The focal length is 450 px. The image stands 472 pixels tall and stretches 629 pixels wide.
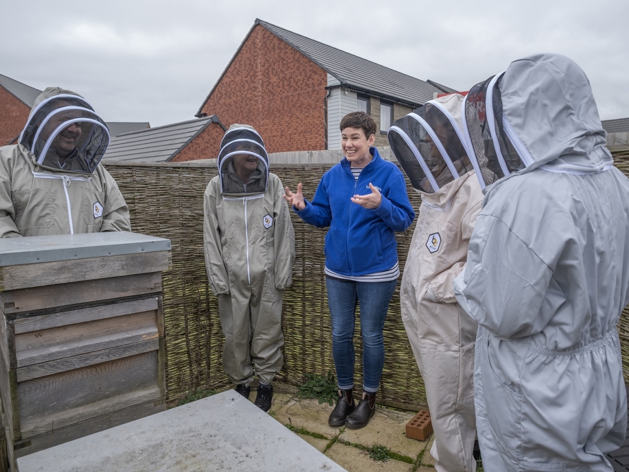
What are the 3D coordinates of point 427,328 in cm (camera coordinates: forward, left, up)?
(230, -58, -48)

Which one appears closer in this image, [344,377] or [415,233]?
[415,233]

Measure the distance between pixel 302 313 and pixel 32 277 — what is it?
2434 mm

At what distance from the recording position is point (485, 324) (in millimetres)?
1473

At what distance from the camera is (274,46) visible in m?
18.8

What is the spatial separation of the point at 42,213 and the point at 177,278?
124cm

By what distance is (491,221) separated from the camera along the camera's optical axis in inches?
57.1

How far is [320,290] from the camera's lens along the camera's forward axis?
378cm

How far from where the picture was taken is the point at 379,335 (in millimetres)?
3108

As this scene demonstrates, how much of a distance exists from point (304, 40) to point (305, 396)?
1915cm

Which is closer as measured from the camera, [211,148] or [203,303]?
[203,303]

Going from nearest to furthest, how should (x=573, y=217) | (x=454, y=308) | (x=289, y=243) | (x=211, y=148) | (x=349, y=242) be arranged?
(x=573, y=217) < (x=454, y=308) < (x=349, y=242) < (x=289, y=243) < (x=211, y=148)

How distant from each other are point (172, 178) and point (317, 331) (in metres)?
1.72

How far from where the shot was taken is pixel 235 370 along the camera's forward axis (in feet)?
11.8

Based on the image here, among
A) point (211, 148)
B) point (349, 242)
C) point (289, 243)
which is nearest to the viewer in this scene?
point (349, 242)

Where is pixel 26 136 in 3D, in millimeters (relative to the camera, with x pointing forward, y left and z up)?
(2540, 1583, 548)

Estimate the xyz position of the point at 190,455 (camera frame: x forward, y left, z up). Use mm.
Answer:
(1487, 404, -715)

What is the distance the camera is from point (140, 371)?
199cm

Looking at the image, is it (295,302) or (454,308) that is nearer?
(454,308)

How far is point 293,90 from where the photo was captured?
18240 millimetres

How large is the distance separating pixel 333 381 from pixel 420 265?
6.32 ft

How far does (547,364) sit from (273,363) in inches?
99.3

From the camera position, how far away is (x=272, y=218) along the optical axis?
3.43 m
